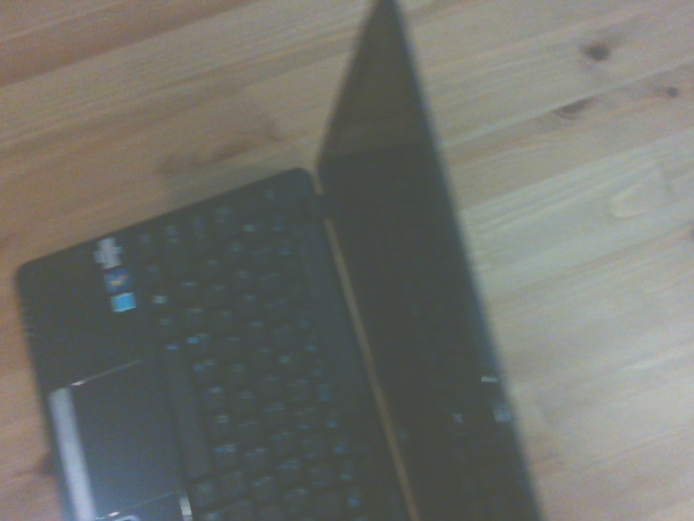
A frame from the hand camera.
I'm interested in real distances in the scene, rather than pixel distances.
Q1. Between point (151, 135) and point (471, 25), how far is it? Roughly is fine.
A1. about 23cm

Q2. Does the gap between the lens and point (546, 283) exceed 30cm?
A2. yep

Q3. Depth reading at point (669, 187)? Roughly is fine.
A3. about 47cm

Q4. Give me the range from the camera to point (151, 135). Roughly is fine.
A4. about 45cm

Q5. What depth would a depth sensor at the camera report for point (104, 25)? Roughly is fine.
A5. about 46cm

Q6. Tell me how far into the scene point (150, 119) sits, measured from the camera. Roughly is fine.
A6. about 45cm

